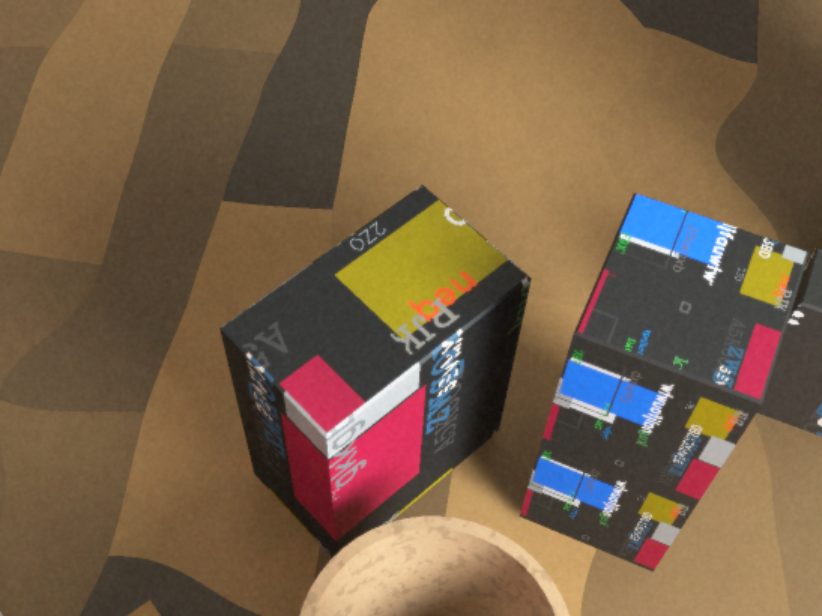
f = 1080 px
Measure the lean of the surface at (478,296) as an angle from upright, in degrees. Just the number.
90
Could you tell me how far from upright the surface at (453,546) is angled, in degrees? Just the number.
8
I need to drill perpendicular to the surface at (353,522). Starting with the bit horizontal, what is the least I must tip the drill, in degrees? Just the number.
0
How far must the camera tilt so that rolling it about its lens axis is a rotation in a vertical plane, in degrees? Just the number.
57
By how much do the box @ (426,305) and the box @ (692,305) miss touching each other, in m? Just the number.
0.017
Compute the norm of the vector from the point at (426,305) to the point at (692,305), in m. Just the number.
0.068
